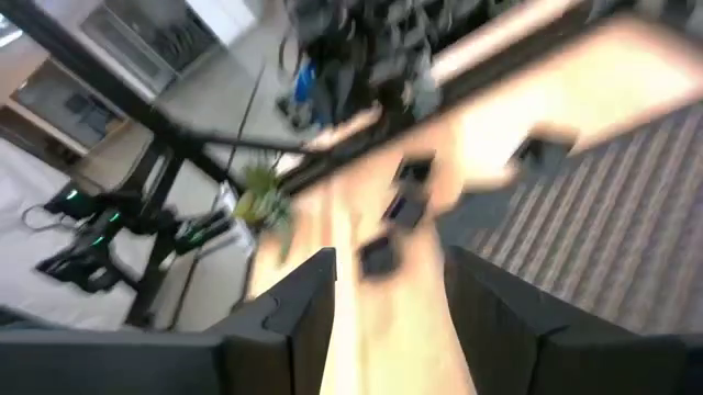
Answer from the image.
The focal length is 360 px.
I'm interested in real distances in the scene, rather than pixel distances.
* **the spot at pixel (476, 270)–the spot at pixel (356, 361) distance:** 15.6 inches
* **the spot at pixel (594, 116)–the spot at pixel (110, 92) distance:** 28.1 inches
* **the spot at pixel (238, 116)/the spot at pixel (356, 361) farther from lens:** The spot at pixel (238, 116)
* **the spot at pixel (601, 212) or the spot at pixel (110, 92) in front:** The spot at pixel (601, 212)
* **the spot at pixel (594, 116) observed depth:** 18.0 inches
